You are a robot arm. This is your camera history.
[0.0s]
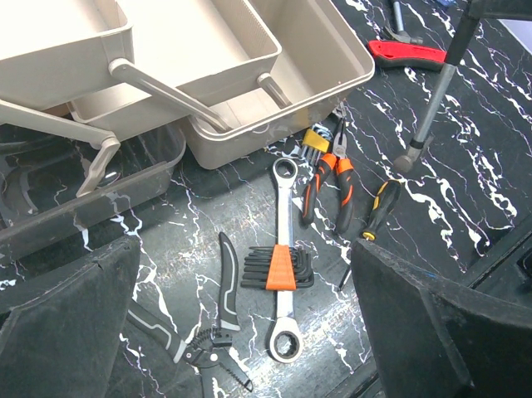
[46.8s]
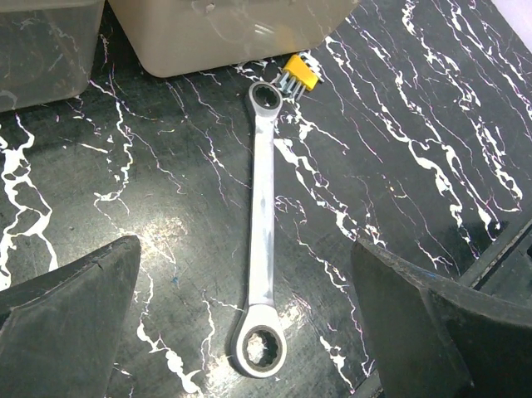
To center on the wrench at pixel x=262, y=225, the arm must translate right.
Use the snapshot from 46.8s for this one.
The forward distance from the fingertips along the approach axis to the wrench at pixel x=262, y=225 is 0.08 m.
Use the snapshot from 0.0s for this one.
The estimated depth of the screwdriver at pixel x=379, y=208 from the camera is 0.44 m.
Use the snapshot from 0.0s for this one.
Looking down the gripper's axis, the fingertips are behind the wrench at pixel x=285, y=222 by 0.17 m.
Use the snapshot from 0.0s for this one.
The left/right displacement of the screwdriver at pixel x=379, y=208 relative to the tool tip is 0.16 m to the right.
